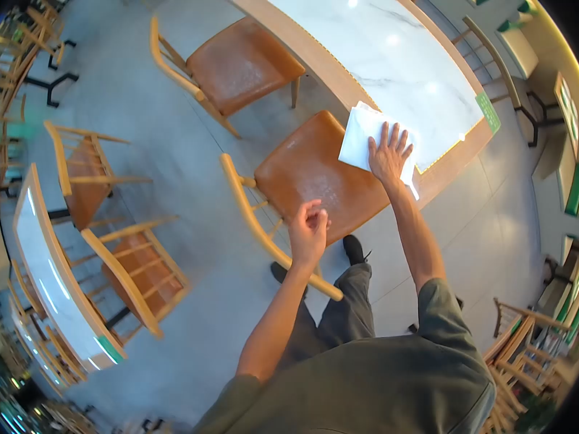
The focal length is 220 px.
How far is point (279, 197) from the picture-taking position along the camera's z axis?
2.781ft

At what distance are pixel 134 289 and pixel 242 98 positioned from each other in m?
0.81

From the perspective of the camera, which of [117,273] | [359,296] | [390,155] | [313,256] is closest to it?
[313,256]

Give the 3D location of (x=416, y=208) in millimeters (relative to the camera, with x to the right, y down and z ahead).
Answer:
(259, -17, 401)

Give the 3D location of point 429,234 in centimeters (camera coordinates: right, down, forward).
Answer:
(26.3, 3.1, 35.6)

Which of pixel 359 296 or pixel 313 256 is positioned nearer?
pixel 313 256

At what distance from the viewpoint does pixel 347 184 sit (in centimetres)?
81.1

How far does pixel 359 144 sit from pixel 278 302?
0.40 metres

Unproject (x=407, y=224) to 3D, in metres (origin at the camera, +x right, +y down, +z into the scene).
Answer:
(0.233, 0.015, 0.394)

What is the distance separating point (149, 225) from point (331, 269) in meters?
0.96

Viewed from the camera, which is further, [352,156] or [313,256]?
[352,156]

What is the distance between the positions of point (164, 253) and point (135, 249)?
146 mm

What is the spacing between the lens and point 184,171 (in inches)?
48.80

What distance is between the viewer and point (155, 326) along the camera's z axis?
625 millimetres

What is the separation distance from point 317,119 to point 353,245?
77.5 cm

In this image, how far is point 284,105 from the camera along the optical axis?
48.52 inches

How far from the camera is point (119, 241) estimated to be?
0.85 metres

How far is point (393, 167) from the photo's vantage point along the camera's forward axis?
1.566ft

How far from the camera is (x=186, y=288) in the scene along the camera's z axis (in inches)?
36.96

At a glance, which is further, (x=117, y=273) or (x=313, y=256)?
(x=117, y=273)

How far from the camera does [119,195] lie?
4.088ft

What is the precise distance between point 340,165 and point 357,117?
0.30 meters

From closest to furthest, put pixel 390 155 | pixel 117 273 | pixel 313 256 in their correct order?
1. pixel 313 256
2. pixel 390 155
3. pixel 117 273
